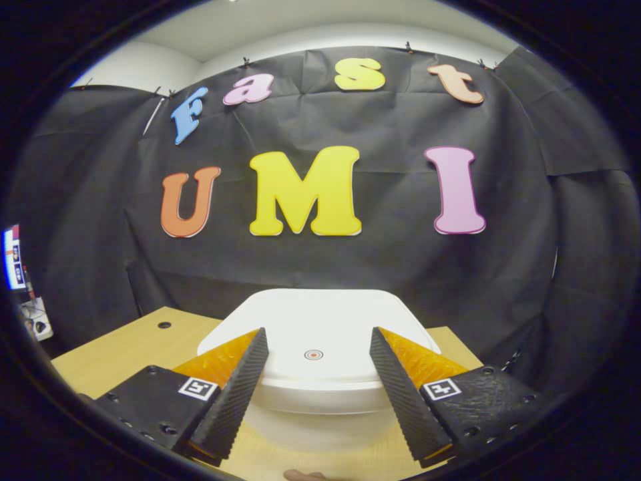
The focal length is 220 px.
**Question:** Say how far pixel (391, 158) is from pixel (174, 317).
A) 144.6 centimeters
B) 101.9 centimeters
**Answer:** B)

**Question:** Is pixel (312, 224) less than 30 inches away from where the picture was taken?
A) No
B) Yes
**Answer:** B)

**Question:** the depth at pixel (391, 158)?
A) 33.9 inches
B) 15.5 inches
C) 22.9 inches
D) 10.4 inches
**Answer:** C)

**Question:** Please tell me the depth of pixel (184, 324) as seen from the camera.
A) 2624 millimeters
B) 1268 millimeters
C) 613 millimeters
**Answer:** C)

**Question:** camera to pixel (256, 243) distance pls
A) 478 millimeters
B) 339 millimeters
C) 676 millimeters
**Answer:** C)

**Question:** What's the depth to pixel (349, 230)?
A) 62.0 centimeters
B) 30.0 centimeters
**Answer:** A)

